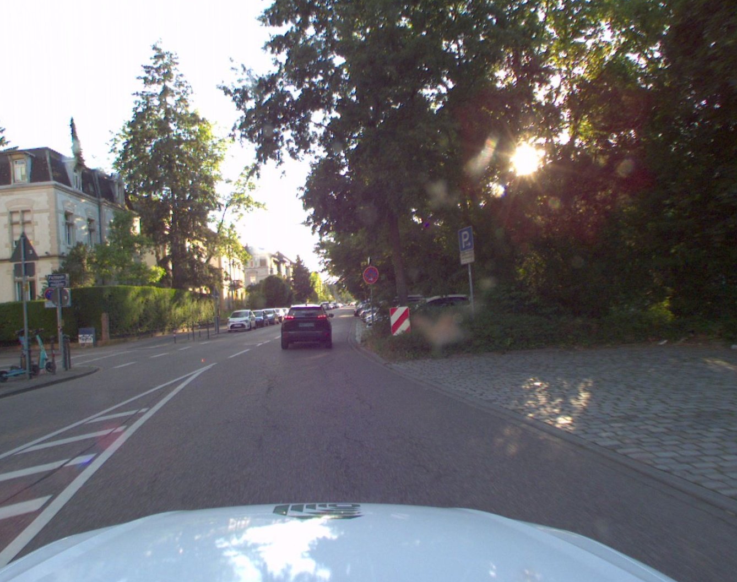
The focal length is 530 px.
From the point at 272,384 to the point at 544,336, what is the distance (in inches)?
282

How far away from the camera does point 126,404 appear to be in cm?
820

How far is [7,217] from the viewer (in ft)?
109

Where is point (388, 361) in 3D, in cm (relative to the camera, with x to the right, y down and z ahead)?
(42, 179, 1383)

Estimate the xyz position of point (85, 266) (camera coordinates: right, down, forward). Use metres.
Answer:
(-16.80, -1.43, 29.75)

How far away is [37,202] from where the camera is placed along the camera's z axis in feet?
109

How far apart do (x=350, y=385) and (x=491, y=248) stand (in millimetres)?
6803

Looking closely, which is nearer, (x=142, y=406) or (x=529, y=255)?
(x=142, y=406)

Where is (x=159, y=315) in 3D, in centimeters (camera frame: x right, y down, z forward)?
(-1448, 164, 3513)

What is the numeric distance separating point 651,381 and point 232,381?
755 centimetres

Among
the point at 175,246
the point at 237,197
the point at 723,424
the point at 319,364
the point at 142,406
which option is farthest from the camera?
the point at 237,197

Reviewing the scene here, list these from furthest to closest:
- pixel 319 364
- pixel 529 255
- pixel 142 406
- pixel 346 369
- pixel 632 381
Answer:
pixel 529 255
pixel 319 364
pixel 346 369
pixel 632 381
pixel 142 406

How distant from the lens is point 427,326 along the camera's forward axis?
15.0 meters

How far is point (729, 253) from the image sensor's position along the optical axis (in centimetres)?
1399

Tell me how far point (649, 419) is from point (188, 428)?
18.1 ft

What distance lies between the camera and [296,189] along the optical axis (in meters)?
16.0

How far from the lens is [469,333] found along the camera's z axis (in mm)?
14125

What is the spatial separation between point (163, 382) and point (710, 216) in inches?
609

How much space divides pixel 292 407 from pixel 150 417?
2044 mm

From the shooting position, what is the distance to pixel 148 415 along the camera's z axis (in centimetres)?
726

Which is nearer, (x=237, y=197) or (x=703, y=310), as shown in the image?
(x=703, y=310)

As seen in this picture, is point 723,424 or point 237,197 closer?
point 723,424

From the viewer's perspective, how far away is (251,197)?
5077 cm
